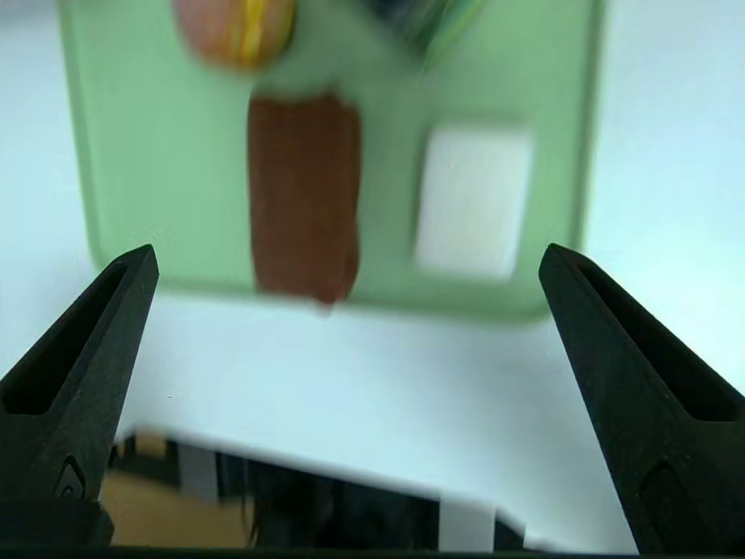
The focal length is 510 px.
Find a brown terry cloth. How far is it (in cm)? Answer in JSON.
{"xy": [304, 133], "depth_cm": 29.1}
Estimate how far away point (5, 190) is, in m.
0.484
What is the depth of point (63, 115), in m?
0.434
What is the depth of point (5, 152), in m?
0.473
